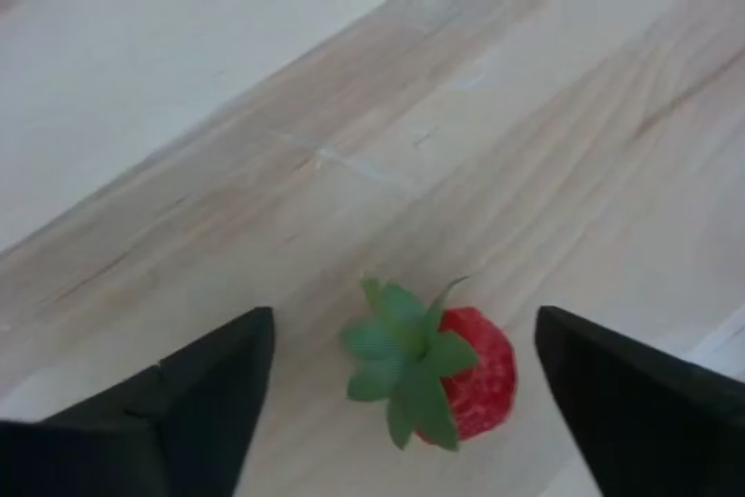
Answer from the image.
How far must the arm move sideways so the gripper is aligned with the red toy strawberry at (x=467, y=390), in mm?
right 12 mm
